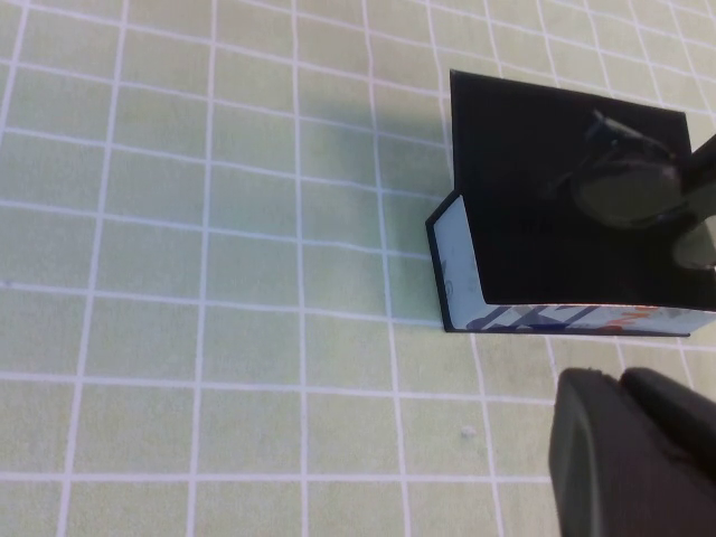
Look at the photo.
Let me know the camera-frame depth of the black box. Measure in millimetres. 337 mm
